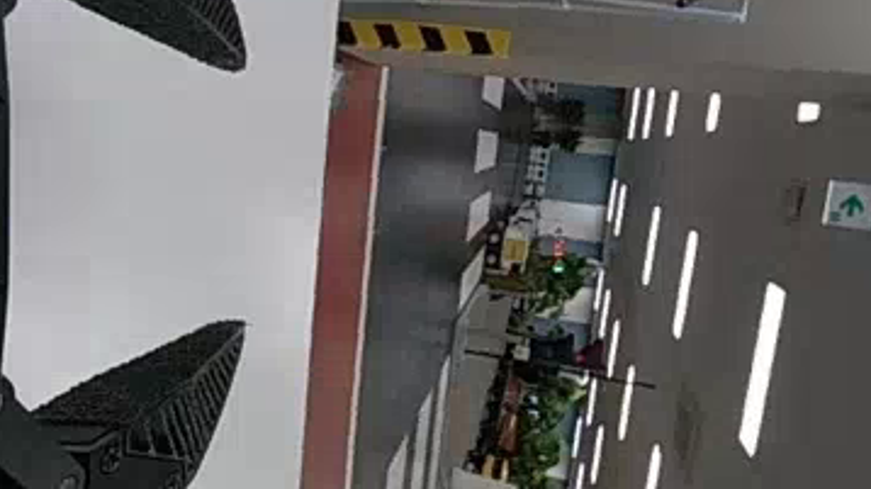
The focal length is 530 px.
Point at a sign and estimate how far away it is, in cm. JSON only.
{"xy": [852, 205], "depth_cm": 264.3}
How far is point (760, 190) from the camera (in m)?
4.38
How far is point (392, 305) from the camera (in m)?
3.95
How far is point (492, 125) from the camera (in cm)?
772.5
